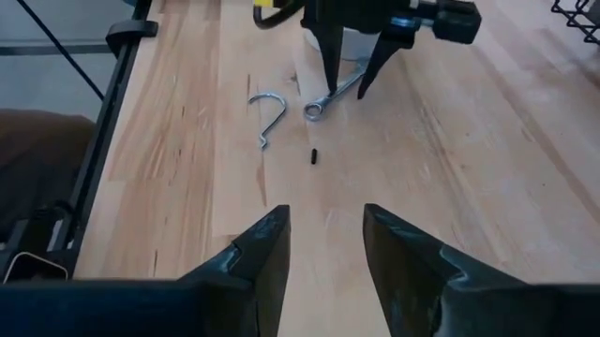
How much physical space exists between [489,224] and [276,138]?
0.196 metres

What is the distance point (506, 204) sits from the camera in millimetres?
253

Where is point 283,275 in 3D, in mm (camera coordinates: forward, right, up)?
(86, -4, -31)

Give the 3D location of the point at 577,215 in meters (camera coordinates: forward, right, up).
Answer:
(0.249, 0.230, -0.041)

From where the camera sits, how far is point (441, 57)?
1.193ft

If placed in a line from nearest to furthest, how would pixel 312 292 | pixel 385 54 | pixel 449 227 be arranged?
pixel 312 292
pixel 449 227
pixel 385 54

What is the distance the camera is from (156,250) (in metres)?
0.225

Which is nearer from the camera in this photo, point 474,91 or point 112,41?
point 474,91

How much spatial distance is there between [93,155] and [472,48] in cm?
43.8

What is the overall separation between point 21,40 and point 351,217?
80.68 inches

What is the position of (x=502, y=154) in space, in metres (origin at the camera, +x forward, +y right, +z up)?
(0.283, 0.191, 0.011)

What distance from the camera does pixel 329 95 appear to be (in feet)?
1.055

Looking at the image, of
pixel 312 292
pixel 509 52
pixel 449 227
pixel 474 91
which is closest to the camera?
pixel 312 292

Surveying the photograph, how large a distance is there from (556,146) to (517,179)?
0.215 feet

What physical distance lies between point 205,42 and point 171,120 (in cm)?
13.0

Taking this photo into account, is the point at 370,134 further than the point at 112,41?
No

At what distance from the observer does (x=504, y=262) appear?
0.739 feet

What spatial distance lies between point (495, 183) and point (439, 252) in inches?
9.51

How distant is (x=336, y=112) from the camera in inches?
12.16

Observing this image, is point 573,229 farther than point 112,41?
No

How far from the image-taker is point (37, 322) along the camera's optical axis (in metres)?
0.035

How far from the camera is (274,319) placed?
76mm

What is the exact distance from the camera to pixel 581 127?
30.4cm
